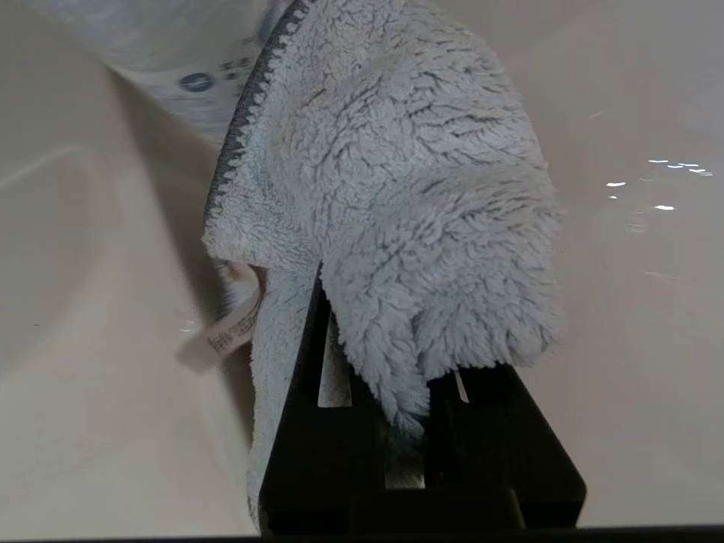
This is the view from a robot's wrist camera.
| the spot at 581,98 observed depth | 20 cm. |
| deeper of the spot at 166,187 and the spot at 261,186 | The spot at 166,187. |
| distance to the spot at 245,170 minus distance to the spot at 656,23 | -8 cm. |
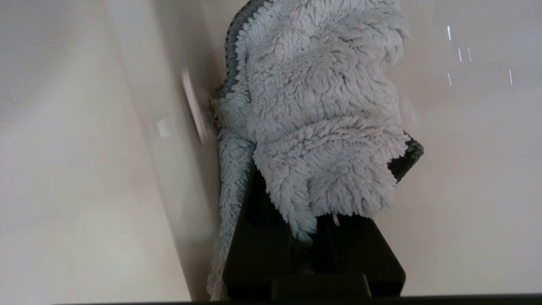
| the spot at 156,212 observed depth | 17 cm. |
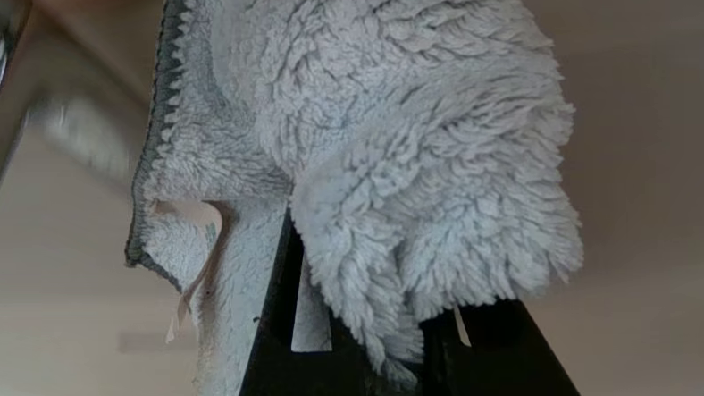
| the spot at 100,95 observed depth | 25 cm. |
